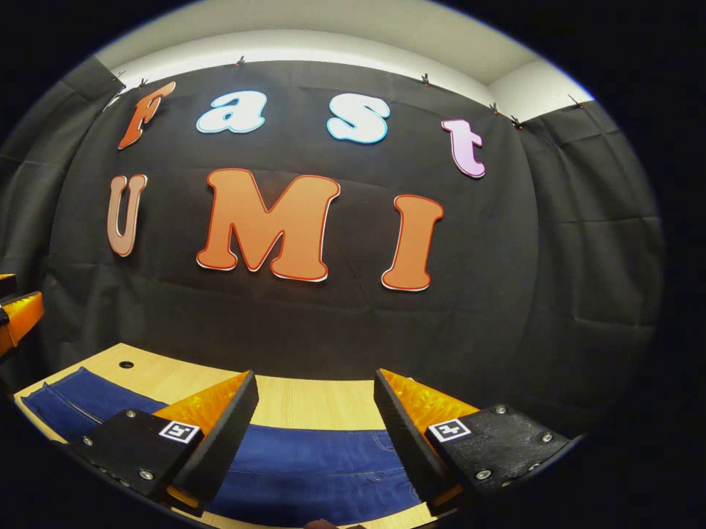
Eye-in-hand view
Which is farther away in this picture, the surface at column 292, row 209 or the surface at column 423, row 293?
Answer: the surface at column 423, row 293
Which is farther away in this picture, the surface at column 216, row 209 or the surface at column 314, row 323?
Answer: the surface at column 314, row 323
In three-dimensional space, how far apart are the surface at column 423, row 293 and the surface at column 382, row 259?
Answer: 160 mm
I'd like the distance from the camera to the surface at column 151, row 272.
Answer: 453 mm
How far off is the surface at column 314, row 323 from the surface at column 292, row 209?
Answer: 323 mm
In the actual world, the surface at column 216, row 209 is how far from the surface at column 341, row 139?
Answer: 365 mm
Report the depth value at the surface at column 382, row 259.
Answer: 571 mm
